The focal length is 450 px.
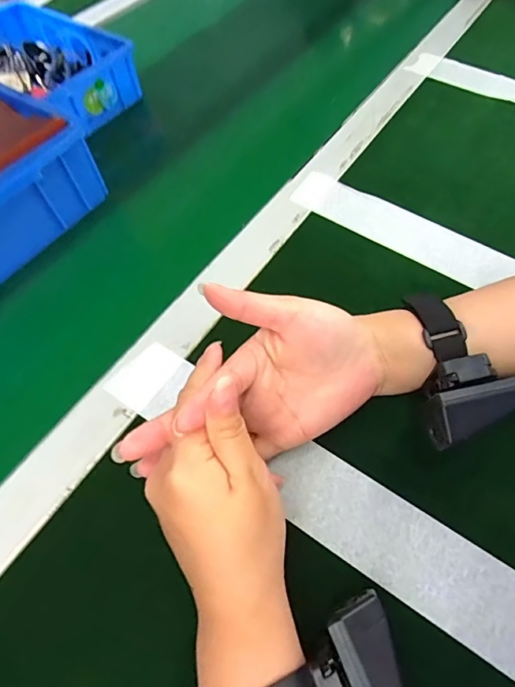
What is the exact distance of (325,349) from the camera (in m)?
0.276

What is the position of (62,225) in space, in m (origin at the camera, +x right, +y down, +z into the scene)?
(-0.175, -0.111, 0.437)

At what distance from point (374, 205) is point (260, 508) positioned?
0.302 m

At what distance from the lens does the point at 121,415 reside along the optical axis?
349 mm

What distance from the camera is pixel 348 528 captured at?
0.974 ft

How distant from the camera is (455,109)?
0.481m

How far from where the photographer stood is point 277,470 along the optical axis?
0.313 m

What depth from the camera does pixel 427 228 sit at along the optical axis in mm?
398

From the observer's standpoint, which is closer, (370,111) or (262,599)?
(262,599)

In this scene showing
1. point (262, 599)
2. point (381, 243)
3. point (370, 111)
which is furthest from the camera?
point (370, 111)

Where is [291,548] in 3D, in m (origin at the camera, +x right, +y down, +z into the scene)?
(0.024, 0.125, 0.295)

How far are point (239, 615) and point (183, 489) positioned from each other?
66mm

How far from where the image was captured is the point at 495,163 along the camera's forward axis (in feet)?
1.436

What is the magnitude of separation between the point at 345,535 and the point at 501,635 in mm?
101

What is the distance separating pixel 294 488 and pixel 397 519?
6.9 centimetres

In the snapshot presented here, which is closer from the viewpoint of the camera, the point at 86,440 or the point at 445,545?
the point at 445,545

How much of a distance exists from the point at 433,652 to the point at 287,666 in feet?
0.321

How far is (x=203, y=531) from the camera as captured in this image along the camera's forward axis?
23.4cm

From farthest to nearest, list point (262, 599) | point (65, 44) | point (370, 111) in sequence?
point (65, 44) → point (370, 111) → point (262, 599)

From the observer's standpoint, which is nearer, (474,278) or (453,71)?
(474,278)

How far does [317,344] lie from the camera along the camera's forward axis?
10.82 inches

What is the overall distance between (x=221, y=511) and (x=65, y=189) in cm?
32.5

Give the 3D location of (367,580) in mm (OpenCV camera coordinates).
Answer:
(69, 141, 282)
